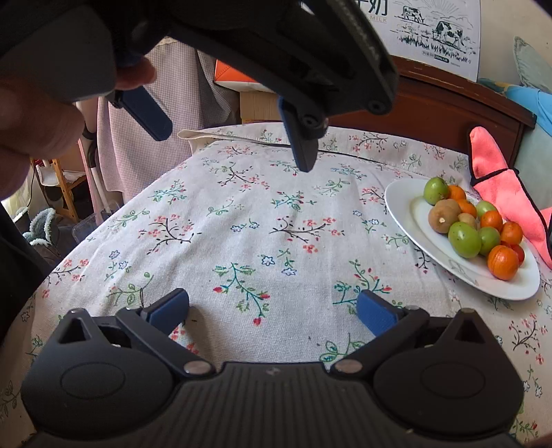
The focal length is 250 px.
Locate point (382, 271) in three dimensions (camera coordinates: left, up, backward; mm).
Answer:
(-81, -29, -177)

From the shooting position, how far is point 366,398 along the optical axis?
4.5 cm

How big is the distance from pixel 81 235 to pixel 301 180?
60.9cm

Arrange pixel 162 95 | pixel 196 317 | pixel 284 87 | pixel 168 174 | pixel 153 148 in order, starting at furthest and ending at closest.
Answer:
pixel 153 148, pixel 162 95, pixel 168 174, pixel 196 317, pixel 284 87

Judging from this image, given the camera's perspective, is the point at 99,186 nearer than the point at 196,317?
No

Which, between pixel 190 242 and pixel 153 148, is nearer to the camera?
pixel 190 242

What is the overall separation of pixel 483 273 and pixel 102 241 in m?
0.34

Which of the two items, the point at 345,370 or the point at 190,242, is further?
the point at 190,242

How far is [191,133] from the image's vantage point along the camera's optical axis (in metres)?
0.42

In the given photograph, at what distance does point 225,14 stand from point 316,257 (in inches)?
6.46

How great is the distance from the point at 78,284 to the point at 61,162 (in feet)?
2.79

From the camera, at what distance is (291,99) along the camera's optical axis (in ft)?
0.27

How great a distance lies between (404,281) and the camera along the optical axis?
165mm

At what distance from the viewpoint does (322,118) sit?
8.7cm

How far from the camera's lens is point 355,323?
0.460 ft

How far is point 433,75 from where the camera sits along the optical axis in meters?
0.29

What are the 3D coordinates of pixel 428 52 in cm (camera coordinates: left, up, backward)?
(-27.7, 32.0, -30.9)

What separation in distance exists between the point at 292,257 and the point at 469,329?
0.14 m

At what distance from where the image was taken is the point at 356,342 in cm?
13.0

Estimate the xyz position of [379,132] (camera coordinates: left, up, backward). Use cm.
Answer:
(-18.1, 16.9, -38.6)

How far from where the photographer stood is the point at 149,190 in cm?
27.3

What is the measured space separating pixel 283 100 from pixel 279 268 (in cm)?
11.7

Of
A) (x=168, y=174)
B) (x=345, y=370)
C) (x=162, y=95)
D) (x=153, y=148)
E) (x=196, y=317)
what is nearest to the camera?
(x=345, y=370)
